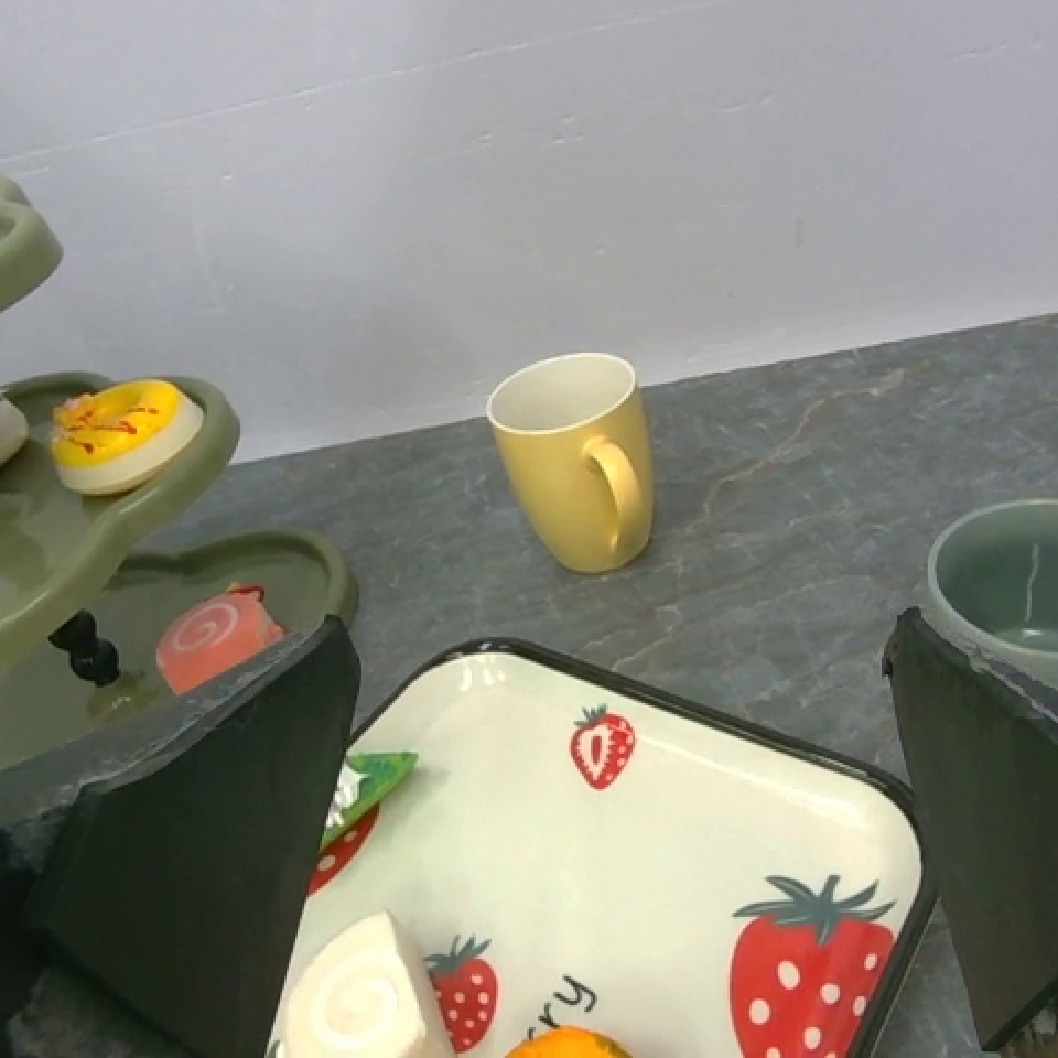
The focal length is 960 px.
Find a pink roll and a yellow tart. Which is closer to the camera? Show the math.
Pink roll: pixel (219, 635), depth ≈ 49.0 cm
Yellow tart: pixel (120, 430), depth ≈ 42.7 cm
Compare the depths: 42.7 < 49.0
Answer: yellow tart
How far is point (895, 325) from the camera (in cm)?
69.3
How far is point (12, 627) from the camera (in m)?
0.361
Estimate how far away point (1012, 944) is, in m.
0.102
